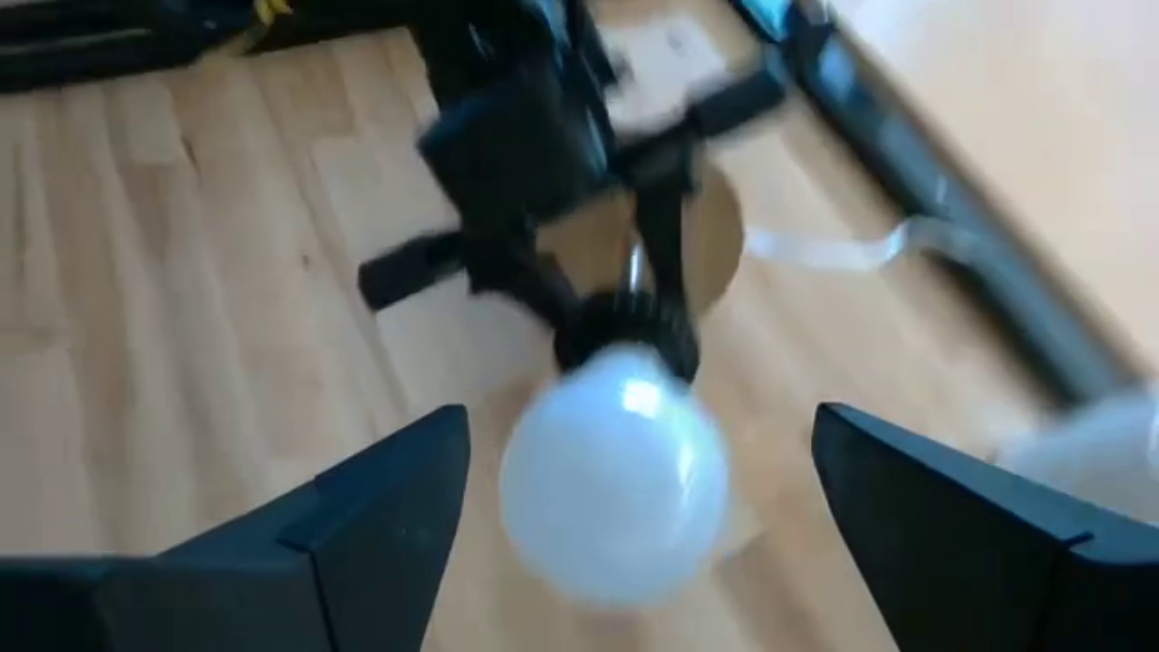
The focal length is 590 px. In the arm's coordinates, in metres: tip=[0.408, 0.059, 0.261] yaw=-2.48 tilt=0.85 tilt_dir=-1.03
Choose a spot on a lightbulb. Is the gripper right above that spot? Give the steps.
Lightbulb: at (613, 477)
Spot straight below the gripper: (618, 467)
Error right in the image ≈ -0.001 m
Error up in the image ≈ -0.002 m
Image right, in the arm's axes = (cos(yaw), sin(yaw)) = (cos(-2.48), sin(-2.48)) = (-0.789, -0.614)
Image up, in the arm's axes = (-sin(yaw), cos(yaw)) = (0.614, -0.789)
Move = error right × image right + error up × image up = -0.001 × (-0.789, -0.614) + (-0.002) × (0.614, -0.789) = (0.000, 0.002) m
Goal = tip + move = (0.408, 0.059) + (0.000, 0.002) = (0.408, 0.061) m
Length of the move = √(0.000² + 0.002²) = 0.002 m
Lined up (within 0.02 m)? 0.002 < 0.02, so yes
